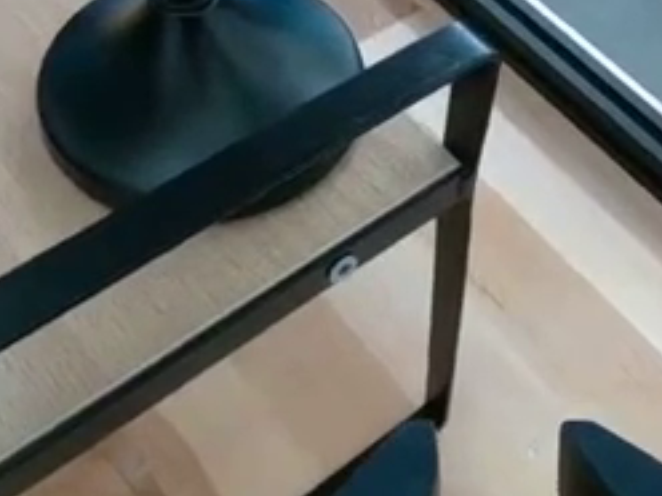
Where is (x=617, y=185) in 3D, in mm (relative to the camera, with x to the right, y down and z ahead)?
(122, -27, 359)

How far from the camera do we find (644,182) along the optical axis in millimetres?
356

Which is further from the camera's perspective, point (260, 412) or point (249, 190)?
point (260, 412)

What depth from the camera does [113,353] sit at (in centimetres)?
16.3

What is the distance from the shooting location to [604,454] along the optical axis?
89 mm

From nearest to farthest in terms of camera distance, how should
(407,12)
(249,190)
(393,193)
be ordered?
(249,190) < (393,193) < (407,12)

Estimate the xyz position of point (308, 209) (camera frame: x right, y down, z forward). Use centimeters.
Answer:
(-0.4, -0.7, 17.8)

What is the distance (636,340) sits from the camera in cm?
32.0

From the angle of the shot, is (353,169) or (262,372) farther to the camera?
(262,372)

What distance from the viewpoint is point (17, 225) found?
17.9cm

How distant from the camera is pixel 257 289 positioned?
6.68 inches

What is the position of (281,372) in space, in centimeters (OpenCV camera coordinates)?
(-1.7, 4.6, 32.1)

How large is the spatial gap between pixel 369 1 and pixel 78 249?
318 millimetres

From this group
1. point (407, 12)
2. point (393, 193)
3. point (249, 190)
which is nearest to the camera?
point (249, 190)

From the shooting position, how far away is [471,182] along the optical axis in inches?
7.43

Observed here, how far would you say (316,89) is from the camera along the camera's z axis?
18.0 centimetres

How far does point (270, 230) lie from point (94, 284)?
0.161 feet

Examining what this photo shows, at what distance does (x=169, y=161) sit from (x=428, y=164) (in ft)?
0.172

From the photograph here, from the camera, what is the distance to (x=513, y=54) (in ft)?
1.296

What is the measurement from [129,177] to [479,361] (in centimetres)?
18.1

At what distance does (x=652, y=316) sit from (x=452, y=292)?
0.131m

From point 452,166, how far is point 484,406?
14.9 cm

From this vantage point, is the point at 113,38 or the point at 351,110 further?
the point at 113,38
